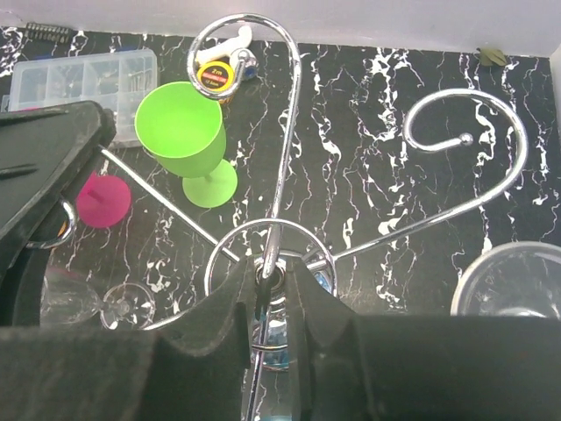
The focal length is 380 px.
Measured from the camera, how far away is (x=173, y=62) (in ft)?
1.906

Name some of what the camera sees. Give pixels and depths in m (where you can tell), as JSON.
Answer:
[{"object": "blue glass", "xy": [279, 337]}, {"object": "plastic parts box", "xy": [82, 83], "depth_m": 0.527}, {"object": "green goblet", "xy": [185, 135], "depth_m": 0.418}, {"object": "tape measure", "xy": [215, 76], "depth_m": 0.548}]

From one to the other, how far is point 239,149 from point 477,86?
1.185 feet

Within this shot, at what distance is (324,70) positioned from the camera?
57.2cm

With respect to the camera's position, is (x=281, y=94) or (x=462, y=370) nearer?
(x=462, y=370)

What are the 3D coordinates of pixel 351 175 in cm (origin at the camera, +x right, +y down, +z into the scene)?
(9.6, -4.7, 52.2)

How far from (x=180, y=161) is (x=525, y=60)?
21.24 inches

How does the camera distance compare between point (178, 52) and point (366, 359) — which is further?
point (178, 52)

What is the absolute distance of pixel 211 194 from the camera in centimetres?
51.3

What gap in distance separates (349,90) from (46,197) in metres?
0.485

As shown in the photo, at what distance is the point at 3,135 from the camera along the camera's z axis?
0.150m

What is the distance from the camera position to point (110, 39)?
1.954 feet

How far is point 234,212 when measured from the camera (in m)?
0.509

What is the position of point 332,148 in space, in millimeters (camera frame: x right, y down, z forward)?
(73, -86, 534)

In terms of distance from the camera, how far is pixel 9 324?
0.167 meters

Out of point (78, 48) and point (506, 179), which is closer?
point (506, 179)

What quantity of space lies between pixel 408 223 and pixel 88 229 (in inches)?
16.77

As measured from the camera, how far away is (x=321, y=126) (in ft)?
1.786
